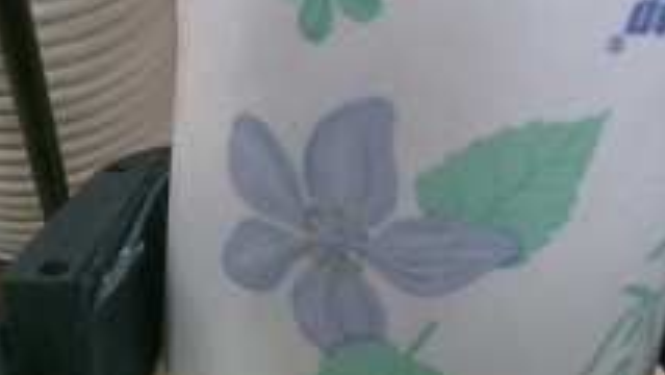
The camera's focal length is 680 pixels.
**Depth estimate for pixel (10, 20), please.**
10.9 cm

**What's the range from the camera to the white paper cup located at (451, 85)?**
5.1 cm

**How far into the scene is pixel (135, 198), counting from the camera?**
7.8 cm

**Figure out the depth difference between pixel (148, 4) and the closer pixel (516, 264)**
8.8 cm

**For the log: distance between pixel (126, 267) and the white paper cup located at (451, 85)?**
3.9 cm

**What's the distance from my viewpoint to pixel (126, 267)?**
6.9 cm

